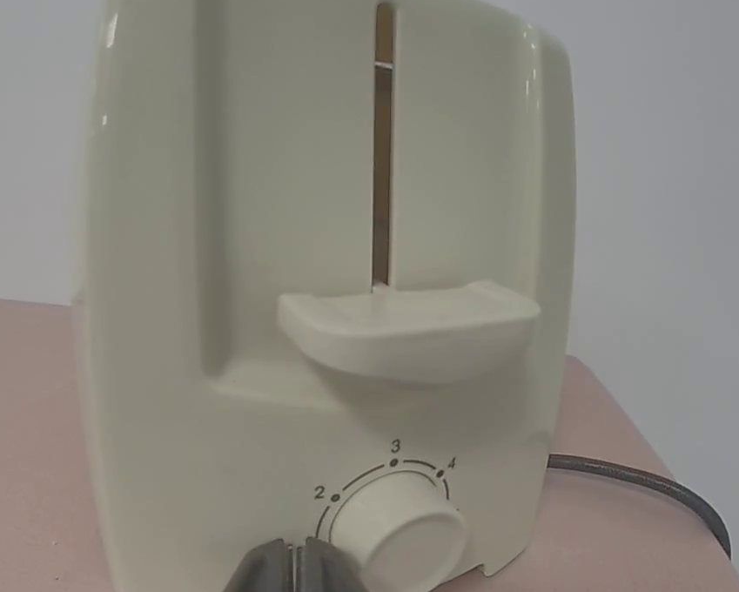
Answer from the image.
The scene depth at the toaster @ <246, 223> is 3.0 inches.
The scene depth at pixel <609, 453> is 8.2 inches.
The scene depth at pixel <303, 130> is 3.1 inches.
The scene depth at pixel <164, 400> is 2.9 inches.
The scene depth at pixel <214, 434> is 3.1 inches.
The scene depth at pixel <632, 265> is 13.0 inches.
